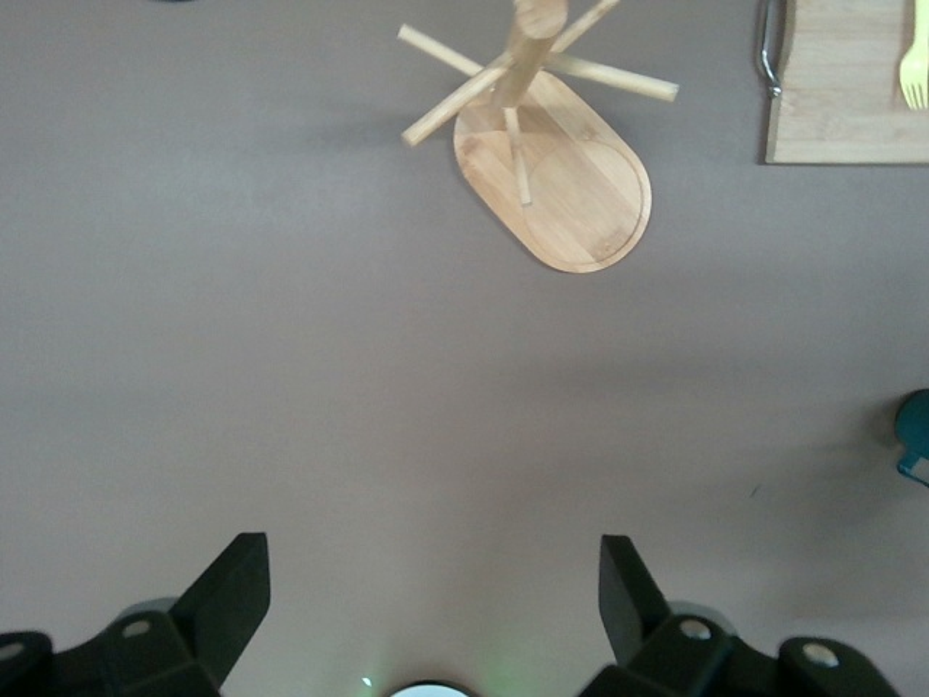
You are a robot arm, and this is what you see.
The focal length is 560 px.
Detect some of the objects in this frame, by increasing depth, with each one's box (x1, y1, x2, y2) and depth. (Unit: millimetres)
1. wooden tray with handle: [761, 0, 929, 164], 528 mm
2. wooden mug tree: [399, 0, 678, 273], 553 mm

